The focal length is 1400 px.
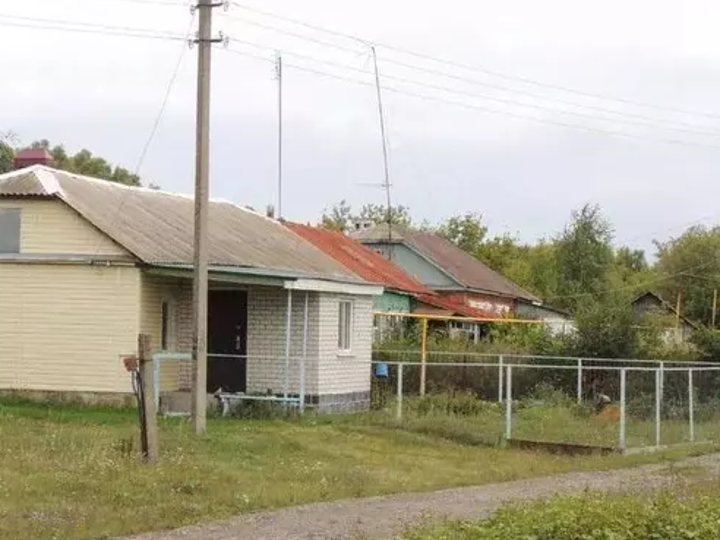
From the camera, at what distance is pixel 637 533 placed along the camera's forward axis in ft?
35.9

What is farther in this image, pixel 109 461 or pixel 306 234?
pixel 306 234

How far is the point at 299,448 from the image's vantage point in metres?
21.2

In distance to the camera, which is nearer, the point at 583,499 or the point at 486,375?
the point at 583,499

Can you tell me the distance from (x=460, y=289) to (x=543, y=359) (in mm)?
20044

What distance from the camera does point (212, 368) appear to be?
29772 mm

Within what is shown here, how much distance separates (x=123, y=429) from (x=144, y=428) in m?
4.59

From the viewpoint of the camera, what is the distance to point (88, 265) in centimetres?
2629

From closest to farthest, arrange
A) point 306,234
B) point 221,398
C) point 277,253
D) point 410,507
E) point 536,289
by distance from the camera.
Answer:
point 410,507 → point 221,398 → point 277,253 → point 306,234 → point 536,289

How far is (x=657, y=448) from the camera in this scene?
23607mm

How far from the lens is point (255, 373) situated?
29.1 m

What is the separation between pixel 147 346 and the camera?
17.1 metres

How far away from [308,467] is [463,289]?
3125 centimetres

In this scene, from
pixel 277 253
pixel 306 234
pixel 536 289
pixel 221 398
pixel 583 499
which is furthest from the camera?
pixel 536 289

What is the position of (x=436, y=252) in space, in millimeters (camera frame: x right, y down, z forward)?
(2945, -670, 53536)

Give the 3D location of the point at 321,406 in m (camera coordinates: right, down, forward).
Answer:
(-0.80, 2.82, 28.87)

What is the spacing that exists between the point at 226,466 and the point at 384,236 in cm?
3593

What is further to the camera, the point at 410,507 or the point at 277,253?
the point at 277,253

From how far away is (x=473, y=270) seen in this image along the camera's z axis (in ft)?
180

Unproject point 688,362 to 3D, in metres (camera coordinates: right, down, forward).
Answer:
(8.07, 2.27, 34.28)

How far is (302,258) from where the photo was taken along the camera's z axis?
1261 inches

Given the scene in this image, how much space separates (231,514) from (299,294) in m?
14.2

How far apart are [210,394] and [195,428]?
6.89m
